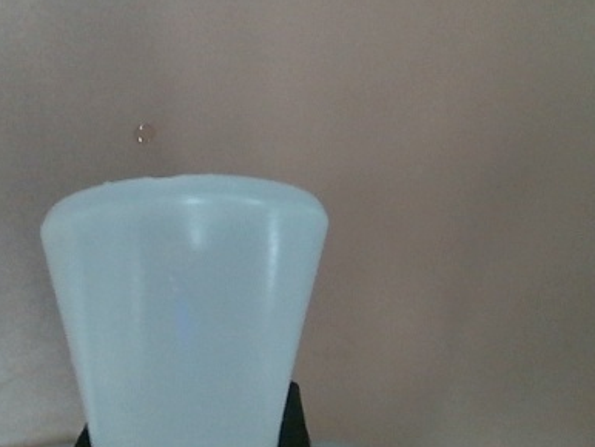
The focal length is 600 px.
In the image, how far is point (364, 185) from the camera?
393 millimetres

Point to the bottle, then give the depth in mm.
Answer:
(184,315), 123 mm

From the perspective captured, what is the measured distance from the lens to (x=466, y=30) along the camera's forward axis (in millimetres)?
381

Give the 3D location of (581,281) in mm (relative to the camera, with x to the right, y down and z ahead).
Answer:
(244, 49, 541)

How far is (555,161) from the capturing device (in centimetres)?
46.6

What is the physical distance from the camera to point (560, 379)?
1.926ft

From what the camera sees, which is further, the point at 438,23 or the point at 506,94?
the point at 506,94

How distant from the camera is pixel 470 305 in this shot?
487 mm

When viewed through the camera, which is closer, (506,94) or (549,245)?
(506,94)

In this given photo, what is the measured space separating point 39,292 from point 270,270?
0.241 metres

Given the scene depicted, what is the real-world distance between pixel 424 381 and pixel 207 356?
1.343ft

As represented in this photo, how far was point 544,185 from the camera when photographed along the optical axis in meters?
0.471

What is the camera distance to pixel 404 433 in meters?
0.516

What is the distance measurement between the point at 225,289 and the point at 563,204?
1.408 feet

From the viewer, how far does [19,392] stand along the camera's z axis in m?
0.341

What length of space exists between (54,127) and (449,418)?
0.413 metres

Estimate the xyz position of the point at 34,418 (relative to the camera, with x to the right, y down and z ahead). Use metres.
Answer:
(-0.159, 0.118, 0.353)
